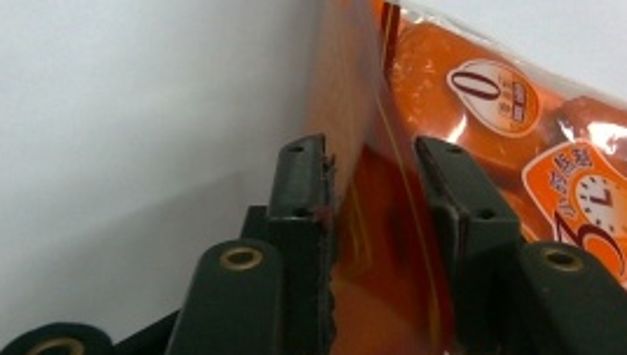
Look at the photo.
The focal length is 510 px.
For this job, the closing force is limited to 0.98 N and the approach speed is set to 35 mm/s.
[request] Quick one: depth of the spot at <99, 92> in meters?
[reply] 0.163
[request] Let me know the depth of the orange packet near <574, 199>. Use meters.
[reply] 0.177
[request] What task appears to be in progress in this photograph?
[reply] The gripper appears to be grasping a packaged item by its edge.
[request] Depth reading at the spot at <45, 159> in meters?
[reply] 0.147
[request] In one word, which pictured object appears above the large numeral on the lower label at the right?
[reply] Clock
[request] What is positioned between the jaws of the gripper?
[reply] The edge of an orange plastic packet
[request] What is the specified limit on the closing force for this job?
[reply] The closing force is limited to 0.98 N.
